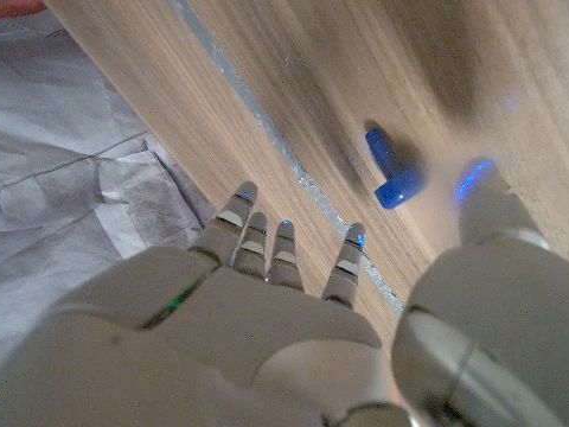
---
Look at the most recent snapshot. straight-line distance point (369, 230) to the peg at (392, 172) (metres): 0.087
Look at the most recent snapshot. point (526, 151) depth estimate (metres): 0.126
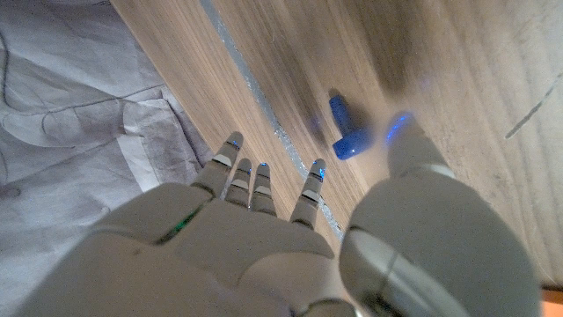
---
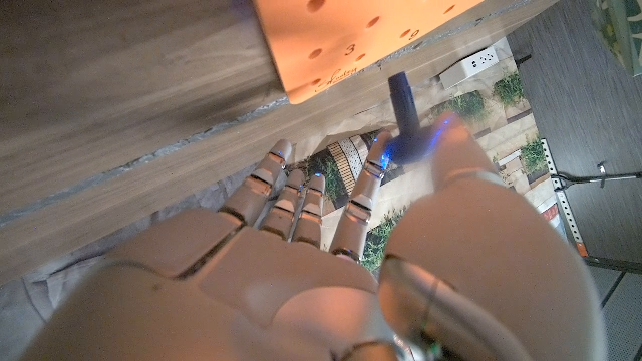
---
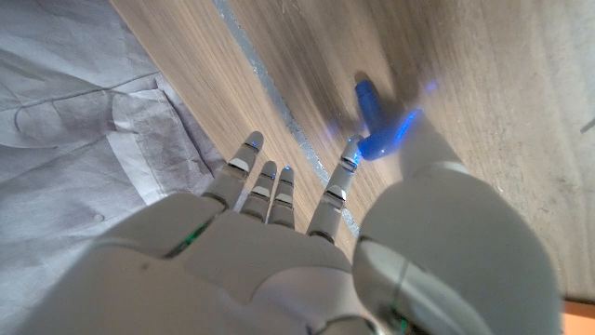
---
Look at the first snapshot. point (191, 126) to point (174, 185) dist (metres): 0.140
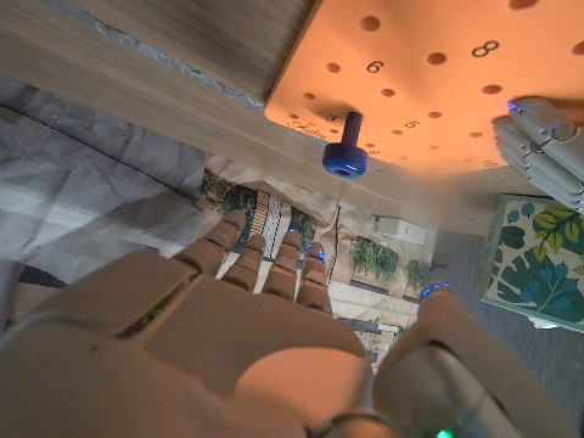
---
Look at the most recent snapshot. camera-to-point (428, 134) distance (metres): 0.215
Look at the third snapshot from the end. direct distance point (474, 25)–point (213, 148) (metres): 0.380
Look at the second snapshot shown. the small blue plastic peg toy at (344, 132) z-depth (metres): 0.166
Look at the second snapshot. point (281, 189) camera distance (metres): 0.330
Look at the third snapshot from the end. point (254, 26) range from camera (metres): 0.104
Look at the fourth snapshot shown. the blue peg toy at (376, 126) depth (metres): 0.143
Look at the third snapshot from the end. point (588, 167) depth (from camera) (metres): 1.404
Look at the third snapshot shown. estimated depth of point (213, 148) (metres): 0.233
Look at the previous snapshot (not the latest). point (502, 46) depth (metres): 0.098
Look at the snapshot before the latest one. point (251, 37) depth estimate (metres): 0.192
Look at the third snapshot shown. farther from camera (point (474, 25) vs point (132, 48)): point (474, 25)
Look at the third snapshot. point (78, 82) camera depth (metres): 0.085
